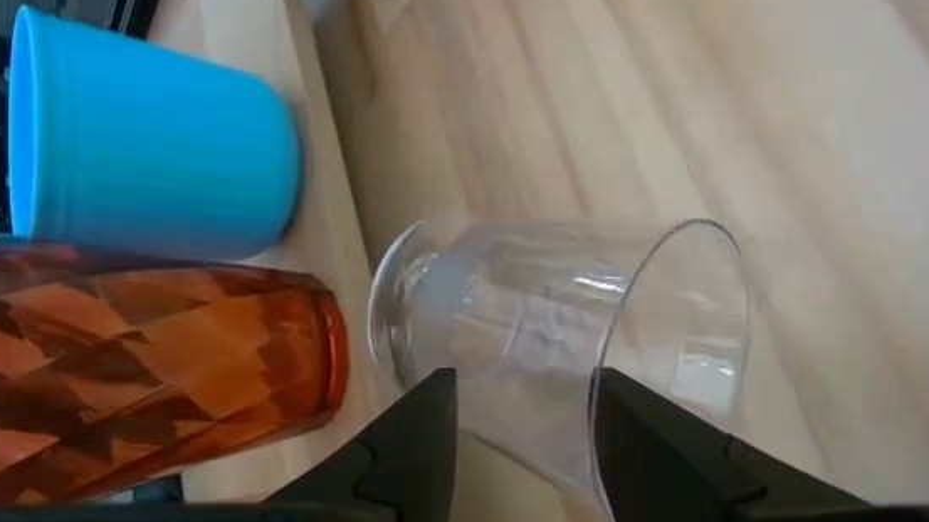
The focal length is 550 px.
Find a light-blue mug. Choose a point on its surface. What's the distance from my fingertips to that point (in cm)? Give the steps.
Where the fingertips would meet: pixel (533, 388), depth ≈ 10.9 cm
Light-blue mug: pixel (155, 156), depth ≈ 18.8 cm
Ahead = object depth - fingertip depth = 18.8 - 10.9 = 7.9 cm
Right of the fingertips ≈ -12.3 cm
Down from the fingertips ≈ -6.6 cm
Distance = √(ahead² + right² + down²) = √(7.9² + (-12.3)² + (-6.6)²) = 16.0 cm
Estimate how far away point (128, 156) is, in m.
0.181
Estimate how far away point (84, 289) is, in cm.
15.6
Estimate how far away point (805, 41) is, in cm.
14.2
